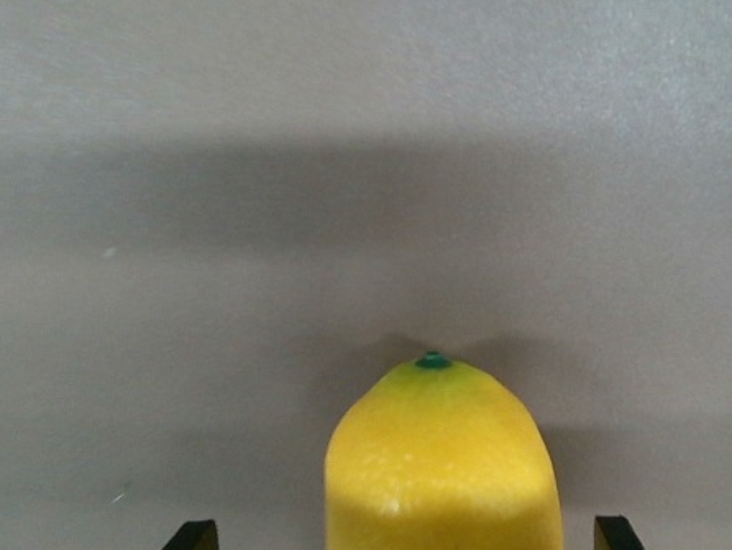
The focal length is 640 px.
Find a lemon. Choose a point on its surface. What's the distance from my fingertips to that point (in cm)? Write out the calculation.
Where the fingertips would meet: at (407, 529), depth ≈ 16.4 cm
Lemon: at (442, 540), depth ≈ 14.0 cm
Ahead = object depth − fingertip depth = 14.0 − 16.4 = -2.4 cm
Right of the fingertips ≈ 0.9 cm
Down from the fingertips ≈ -0.6 cm
Total distance = √(ahead² + right² + down²) = √((-2.4)² + 0.9² + (-0.6)²) = 2.6 cm
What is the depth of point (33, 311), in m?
0.197
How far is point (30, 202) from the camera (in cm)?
18.7
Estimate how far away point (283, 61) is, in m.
0.171
